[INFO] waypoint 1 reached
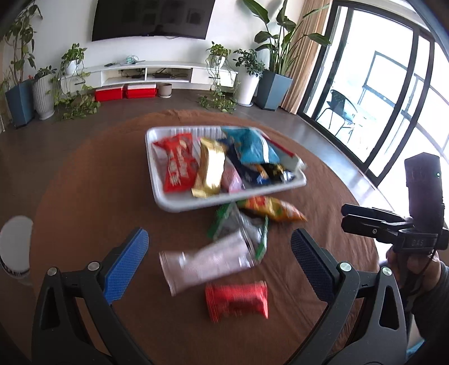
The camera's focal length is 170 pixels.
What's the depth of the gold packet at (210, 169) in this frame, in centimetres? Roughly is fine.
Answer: about 25 centimetres
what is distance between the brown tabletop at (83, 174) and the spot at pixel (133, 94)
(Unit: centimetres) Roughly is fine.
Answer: about 177 centimetres
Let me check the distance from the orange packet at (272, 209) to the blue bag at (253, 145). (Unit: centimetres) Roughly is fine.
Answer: about 11 centimetres
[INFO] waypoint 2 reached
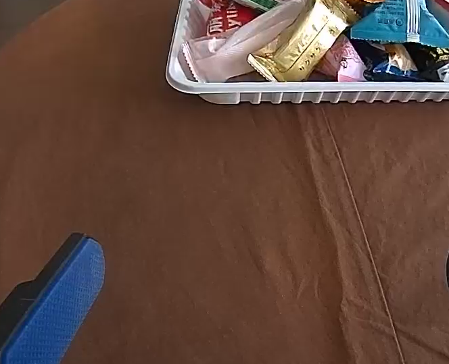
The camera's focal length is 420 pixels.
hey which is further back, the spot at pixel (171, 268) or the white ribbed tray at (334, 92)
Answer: the white ribbed tray at (334, 92)
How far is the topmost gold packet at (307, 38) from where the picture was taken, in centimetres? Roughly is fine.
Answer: about 28 centimetres
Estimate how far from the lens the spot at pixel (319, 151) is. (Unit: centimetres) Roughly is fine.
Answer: about 27 centimetres
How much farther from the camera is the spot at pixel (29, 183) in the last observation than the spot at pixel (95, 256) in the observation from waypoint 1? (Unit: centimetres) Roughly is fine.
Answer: 11 centimetres
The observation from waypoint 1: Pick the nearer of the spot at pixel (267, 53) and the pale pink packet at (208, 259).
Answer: the pale pink packet at (208, 259)
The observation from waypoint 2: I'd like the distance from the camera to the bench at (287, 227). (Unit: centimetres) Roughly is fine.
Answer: about 24 centimetres
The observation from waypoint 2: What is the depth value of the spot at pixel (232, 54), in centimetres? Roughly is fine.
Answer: about 29 centimetres
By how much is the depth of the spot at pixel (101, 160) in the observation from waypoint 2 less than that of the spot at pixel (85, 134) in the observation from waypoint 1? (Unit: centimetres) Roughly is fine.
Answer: 78 centimetres
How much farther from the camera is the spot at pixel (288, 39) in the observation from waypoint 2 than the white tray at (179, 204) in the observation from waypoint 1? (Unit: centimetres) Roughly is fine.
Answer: 7 centimetres
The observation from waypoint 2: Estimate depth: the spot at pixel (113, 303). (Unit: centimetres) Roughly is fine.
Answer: about 22 centimetres
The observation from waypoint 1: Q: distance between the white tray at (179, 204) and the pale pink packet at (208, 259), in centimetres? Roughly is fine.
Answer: about 8 centimetres
